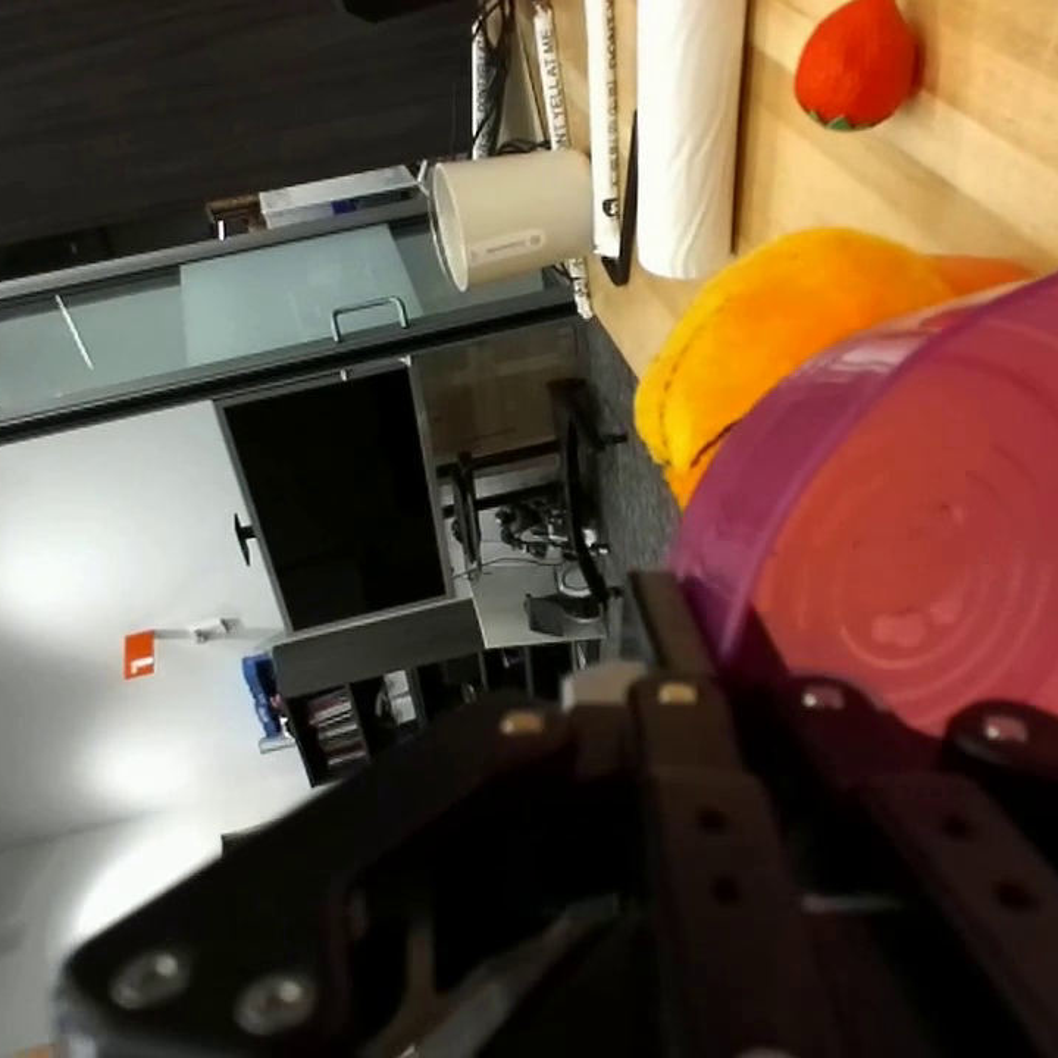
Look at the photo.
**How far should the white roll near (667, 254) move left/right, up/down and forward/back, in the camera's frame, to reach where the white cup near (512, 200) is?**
Left by 8.5 centimetres, up by 9.0 centimetres and forward by 19.5 centimetres

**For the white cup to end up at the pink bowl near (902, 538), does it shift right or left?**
Right

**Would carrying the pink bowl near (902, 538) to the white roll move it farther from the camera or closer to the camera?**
Farther

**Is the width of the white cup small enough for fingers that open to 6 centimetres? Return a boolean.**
False

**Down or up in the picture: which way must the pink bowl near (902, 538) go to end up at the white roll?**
Up

